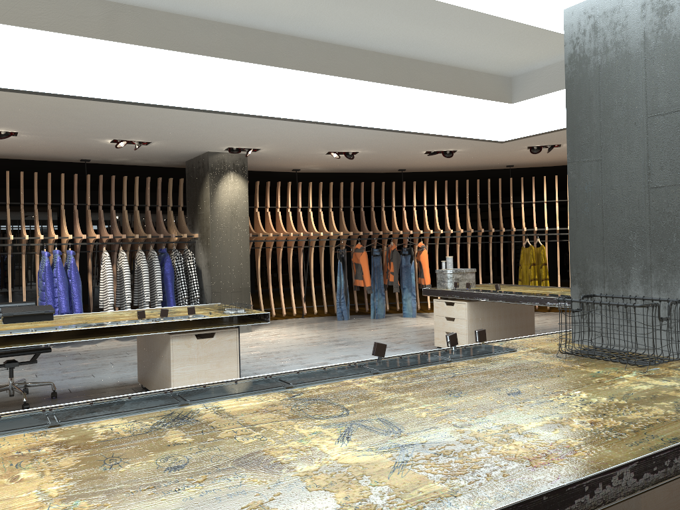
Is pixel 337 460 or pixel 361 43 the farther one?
pixel 361 43

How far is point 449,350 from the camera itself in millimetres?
2966

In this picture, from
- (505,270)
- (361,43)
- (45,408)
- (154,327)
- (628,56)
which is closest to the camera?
(45,408)

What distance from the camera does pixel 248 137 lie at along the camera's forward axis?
786 cm

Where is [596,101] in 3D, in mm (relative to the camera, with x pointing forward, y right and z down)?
(3009, 1312, -731)

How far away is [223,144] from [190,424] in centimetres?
686

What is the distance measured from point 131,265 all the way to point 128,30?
13453 millimetres

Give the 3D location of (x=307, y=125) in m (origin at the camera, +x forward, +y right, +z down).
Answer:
(7.14, -0.39, -1.45)

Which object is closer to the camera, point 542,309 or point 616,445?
point 616,445

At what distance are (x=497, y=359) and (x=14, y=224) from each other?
48.7 feet

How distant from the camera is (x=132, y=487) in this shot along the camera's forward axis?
135 centimetres

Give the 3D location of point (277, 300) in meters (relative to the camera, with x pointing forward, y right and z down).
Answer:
(14.86, -1.58, 1.40)

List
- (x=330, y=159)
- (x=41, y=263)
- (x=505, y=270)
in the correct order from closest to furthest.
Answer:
1. (x=41, y=263)
2. (x=330, y=159)
3. (x=505, y=270)

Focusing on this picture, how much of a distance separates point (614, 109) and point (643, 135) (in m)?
0.21

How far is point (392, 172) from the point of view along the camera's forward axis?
1188 cm

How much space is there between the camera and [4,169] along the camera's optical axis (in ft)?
36.4

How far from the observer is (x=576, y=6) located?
10.2 feet

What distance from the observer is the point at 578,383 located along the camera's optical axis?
2247mm

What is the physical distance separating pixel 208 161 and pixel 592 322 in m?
6.88

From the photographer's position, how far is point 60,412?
6.44 feet

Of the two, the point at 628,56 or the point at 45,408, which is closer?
the point at 45,408

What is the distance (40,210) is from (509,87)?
13306 mm

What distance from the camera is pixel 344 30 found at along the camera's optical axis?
4.04 m
